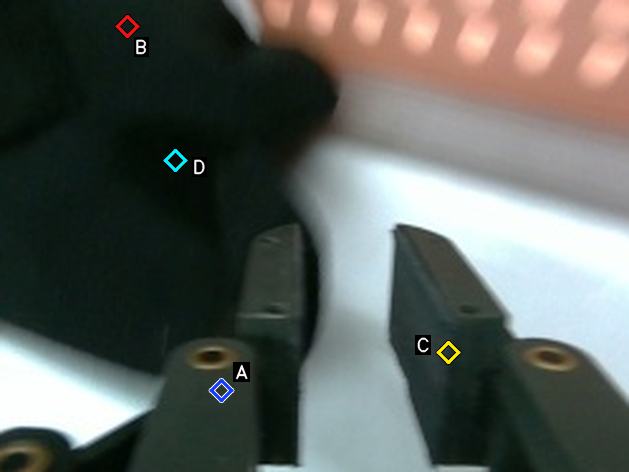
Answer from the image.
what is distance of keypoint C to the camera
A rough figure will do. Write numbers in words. seventy-three millimetres
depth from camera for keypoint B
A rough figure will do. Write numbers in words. one hundred fifty-three millimetres
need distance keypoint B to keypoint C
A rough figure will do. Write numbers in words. one hundred thirty millimetres
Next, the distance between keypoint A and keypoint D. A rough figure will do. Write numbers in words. one hundred three millimetres
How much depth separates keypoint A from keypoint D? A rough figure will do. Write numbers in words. ninety-one millimetres
